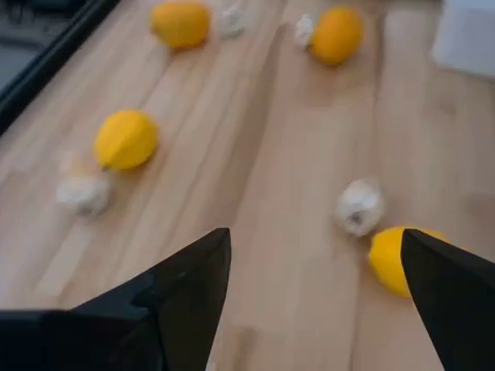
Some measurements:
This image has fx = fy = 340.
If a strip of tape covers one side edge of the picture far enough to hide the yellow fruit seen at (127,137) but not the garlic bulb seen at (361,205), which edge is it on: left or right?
left
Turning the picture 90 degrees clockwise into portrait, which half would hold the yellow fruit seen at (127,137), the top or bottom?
top
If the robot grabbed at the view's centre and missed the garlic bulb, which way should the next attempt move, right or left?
right
